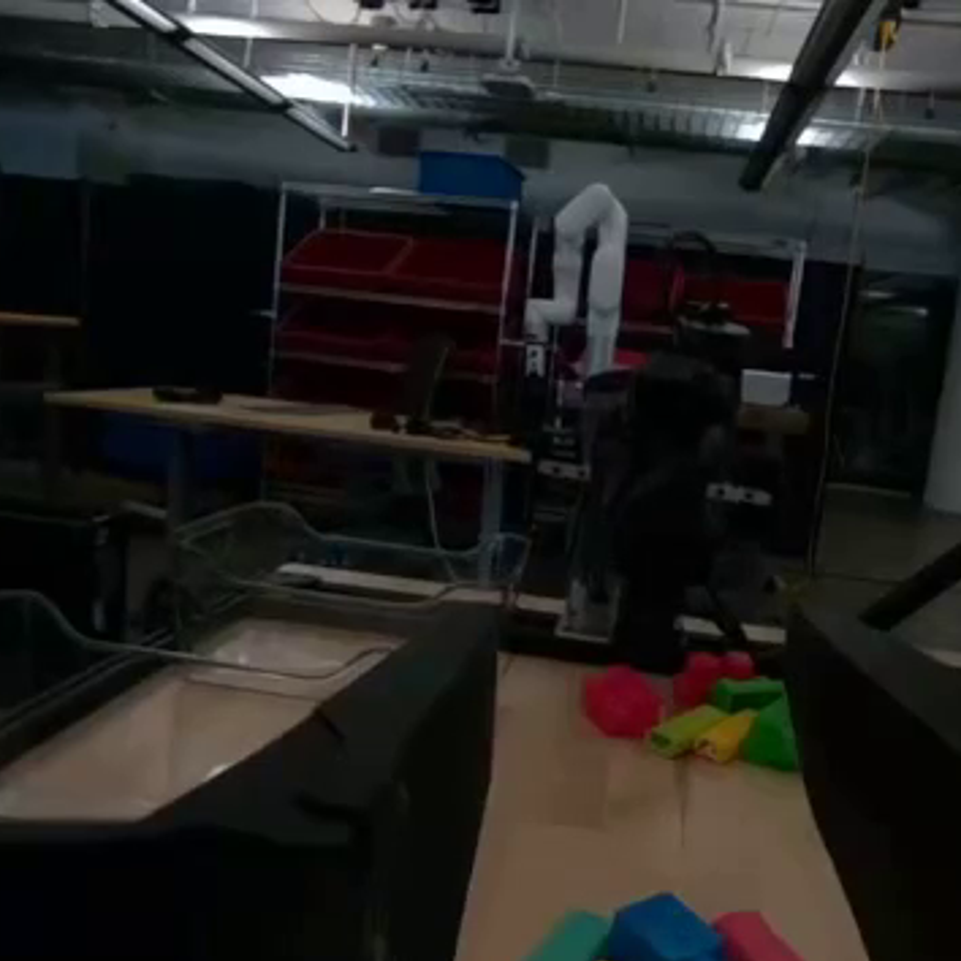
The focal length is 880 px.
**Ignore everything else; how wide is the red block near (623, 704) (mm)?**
around 57 mm

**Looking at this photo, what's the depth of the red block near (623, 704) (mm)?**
around 633 mm

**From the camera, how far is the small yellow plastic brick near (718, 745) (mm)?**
around 613 mm

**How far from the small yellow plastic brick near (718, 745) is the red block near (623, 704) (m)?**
around 0.072 m

